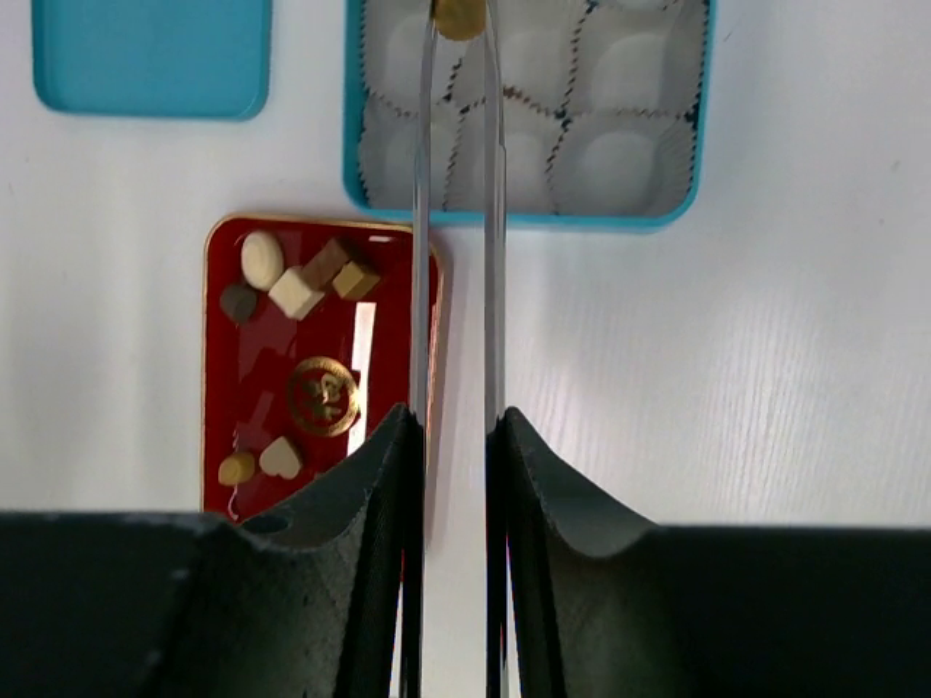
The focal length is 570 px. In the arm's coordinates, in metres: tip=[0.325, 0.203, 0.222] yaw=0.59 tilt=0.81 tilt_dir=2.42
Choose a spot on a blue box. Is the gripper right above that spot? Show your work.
Blue box: pixel (354, 90)
Where the gripper would land: (553, 347)
Error right in the image ≈ -0.106 m
Error up in the image ≈ 0.144 m
Image right, in the arm's axes = (cos(yaw), sin(yaw)) = (cos(0.59), sin(0.59)) = (0.831, 0.556)
Image up, in the arm's axes = (-sin(yaw), cos(yaw)) = (-0.556, 0.831)
Move = error right · image right + error up · image up = -0.106 · (0.831, 0.556) + 0.144 · (-0.556, 0.831) = (-0.168, 0.061) m
Goal = tip + move = (0.325, 0.203) + (-0.168, 0.061) = (0.157, 0.264) m
Length of the move = √((-0.168)² + 0.061²) = 0.179 m
Lined up (within 0.02 m)? 0.179 ≥ 0.02, so no
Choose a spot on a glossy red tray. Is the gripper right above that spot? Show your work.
Glossy red tray: pixel (269, 364)
Where the gripper would land: (553, 347)
Error right in the image ≈ -0.195 m
Error up in the image ≈ -0.016 m
Image right, in the arm's axes = (cos(yaw), sin(yaw)) = (cos(0.59), sin(0.59)) = (0.831, 0.556)
Image up, in the arm's axes = (-sin(yaw), cos(yaw)) = (-0.556, 0.831)
Move = error right · image right + error up · image up = -0.195 · (0.831, 0.556) + (-0.016) · (-0.556, 0.831) = (-0.153, -0.122) m
Goal = tip + move = (0.325, 0.203) + (-0.153, -0.122) = (0.172, 0.081) m
Length of the move = √((-0.153)² + (-0.122)²) = 0.196 m
Lined up (within 0.02 m)? 0.196 ≥ 0.02, so no
